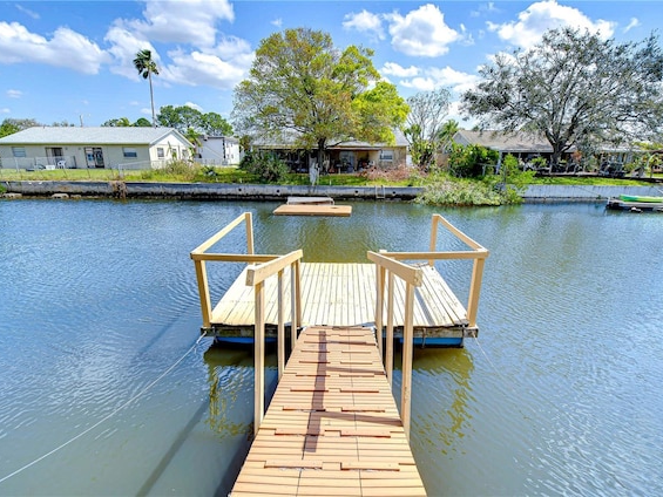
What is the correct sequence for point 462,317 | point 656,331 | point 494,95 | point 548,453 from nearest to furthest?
point 548,453 < point 462,317 < point 656,331 < point 494,95

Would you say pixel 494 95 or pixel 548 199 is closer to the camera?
pixel 548 199

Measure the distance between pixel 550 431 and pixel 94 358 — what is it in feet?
23.5

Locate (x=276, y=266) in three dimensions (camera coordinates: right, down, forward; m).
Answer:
(-0.60, 0.20, 3.82)

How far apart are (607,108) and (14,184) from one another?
153 ft

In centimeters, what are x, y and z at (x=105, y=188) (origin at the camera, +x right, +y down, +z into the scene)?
(-1627, -434, 2530)

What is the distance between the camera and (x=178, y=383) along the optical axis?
214 inches

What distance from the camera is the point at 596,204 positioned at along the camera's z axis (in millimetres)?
25849

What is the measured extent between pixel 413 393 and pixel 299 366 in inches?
73.6

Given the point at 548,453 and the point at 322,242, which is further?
the point at 322,242

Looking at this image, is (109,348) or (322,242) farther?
(322,242)

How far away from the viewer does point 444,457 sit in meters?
4.14

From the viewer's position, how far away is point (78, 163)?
106 feet

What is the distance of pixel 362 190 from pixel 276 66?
10897mm

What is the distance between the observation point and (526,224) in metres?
18.0

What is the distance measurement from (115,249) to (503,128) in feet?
112

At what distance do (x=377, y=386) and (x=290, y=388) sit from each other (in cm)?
103

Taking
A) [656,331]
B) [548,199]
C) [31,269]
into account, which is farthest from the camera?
[548,199]

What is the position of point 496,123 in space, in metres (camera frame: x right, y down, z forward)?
(15.60, -11.78, 32.87)

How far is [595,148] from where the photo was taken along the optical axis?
30523 millimetres

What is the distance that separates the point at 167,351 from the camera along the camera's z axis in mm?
6291

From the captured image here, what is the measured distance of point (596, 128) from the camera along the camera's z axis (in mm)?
29513

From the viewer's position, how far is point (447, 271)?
10151 mm
